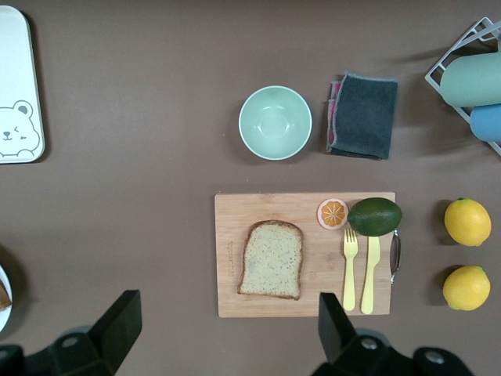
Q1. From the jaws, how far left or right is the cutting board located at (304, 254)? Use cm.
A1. Right: 11.2 centimetres.

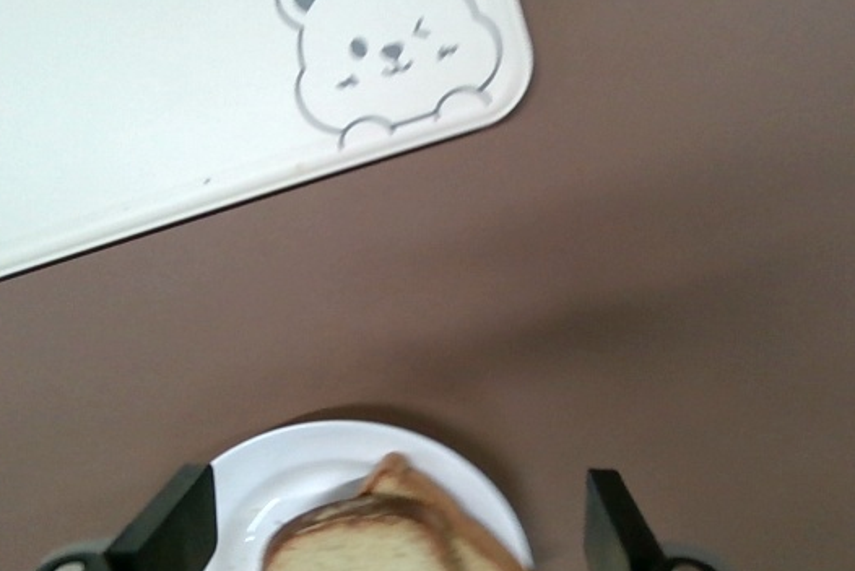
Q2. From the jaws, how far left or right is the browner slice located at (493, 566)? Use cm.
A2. Right: 3.8 centimetres.

